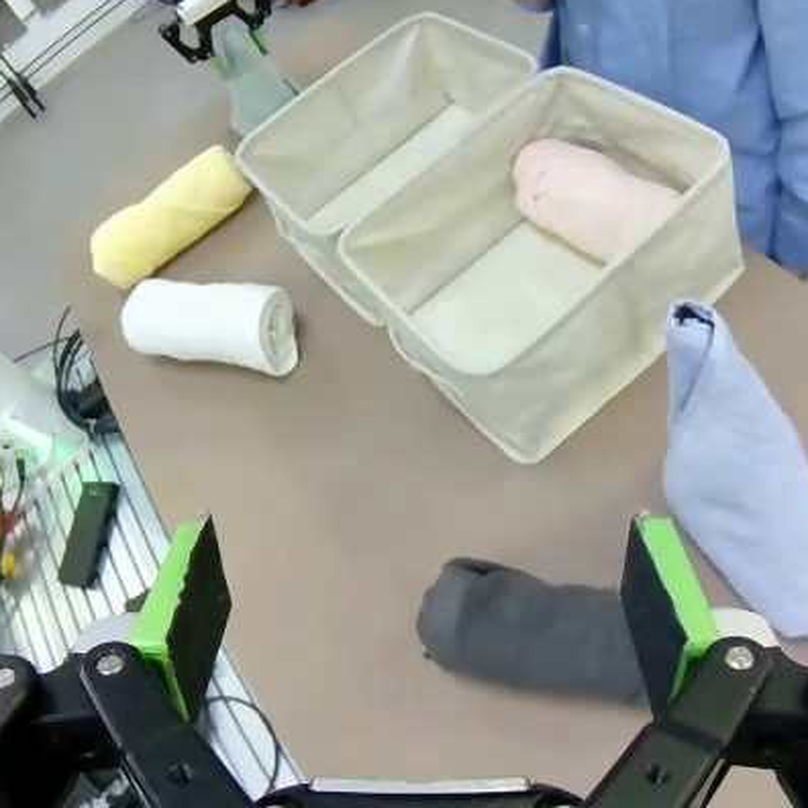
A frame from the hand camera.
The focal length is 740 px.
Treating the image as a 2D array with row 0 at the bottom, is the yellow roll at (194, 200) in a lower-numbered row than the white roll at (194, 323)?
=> no
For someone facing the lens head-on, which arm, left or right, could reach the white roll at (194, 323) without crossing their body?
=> right
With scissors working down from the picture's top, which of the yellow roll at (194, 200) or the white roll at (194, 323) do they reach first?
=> the yellow roll
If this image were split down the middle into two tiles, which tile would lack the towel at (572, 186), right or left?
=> left
